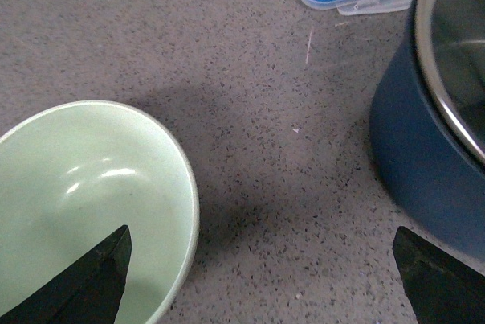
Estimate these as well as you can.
> How much farther forward along the gripper's pointing direction is the navy pot seen at column 429, row 167 than the fingertips, in millimetres?
That'd be 40 millimeters.
> Does the hand's line of travel pass the navy pot seen at column 429, row 167 at a distance of 40 millimeters or less? Return a boolean.
false
